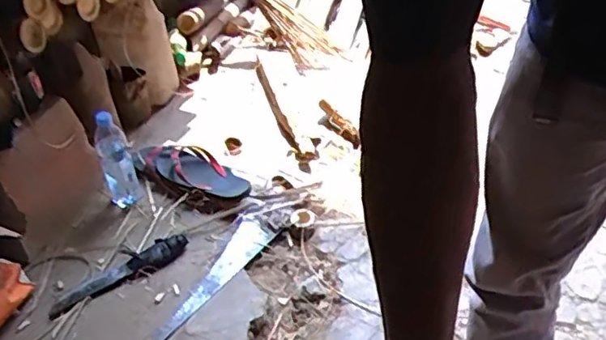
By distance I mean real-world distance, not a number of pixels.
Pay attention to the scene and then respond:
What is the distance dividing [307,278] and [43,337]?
1.697 feet

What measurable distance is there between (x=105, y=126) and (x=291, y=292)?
535 millimetres

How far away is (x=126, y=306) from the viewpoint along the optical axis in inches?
47.45

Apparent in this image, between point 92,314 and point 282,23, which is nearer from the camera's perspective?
point 92,314

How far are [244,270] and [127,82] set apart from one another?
69.8cm

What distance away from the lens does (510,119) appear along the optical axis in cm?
60.6

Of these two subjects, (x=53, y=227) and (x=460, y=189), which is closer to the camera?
(x=460, y=189)

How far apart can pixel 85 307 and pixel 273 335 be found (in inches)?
14.51

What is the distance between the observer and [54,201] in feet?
4.401

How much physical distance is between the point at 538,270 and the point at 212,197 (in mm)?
821

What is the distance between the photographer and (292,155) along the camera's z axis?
1535mm

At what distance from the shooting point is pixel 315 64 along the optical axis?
1.853 meters

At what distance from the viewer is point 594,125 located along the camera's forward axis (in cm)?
57.9

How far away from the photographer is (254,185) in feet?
4.720

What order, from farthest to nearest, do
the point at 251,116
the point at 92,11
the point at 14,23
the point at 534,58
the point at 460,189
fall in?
the point at 251,116, the point at 92,11, the point at 14,23, the point at 534,58, the point at 460,189

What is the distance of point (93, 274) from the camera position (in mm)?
1267

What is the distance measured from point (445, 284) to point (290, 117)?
47.55 inches

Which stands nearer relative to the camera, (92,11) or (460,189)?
(460,189)

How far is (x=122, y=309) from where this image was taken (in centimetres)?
120.0

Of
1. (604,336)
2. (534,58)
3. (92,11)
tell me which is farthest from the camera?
(92,11)

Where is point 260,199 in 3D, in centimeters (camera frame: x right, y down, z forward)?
(-9.6, 6.7, 140.2)

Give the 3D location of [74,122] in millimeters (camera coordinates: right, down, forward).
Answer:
(-515, -107, 1401)

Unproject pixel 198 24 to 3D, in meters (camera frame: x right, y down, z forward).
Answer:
(-0.326, -0.452, 1.929)
